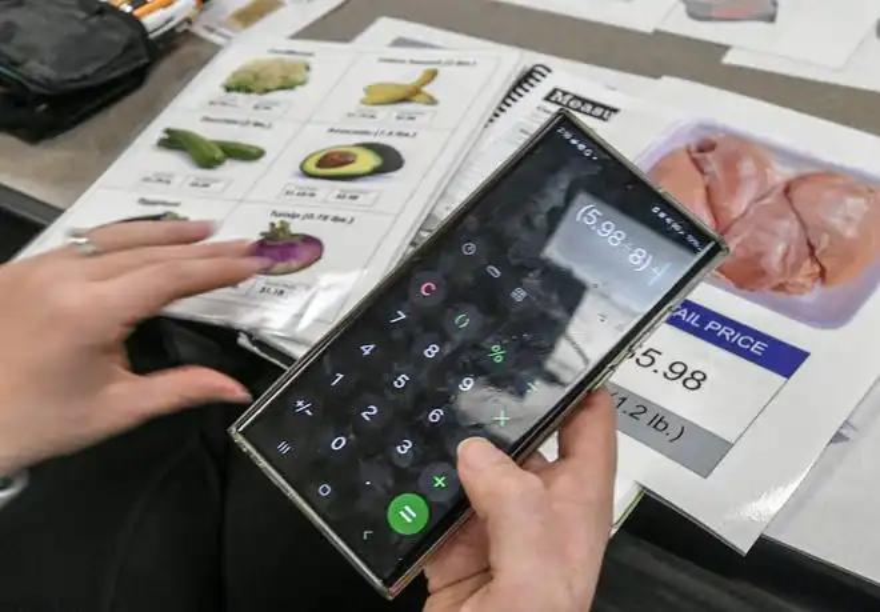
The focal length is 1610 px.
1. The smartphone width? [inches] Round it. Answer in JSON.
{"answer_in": 4}
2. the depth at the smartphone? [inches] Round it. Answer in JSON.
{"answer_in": 26}
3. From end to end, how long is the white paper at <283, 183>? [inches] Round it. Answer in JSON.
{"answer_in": 10}
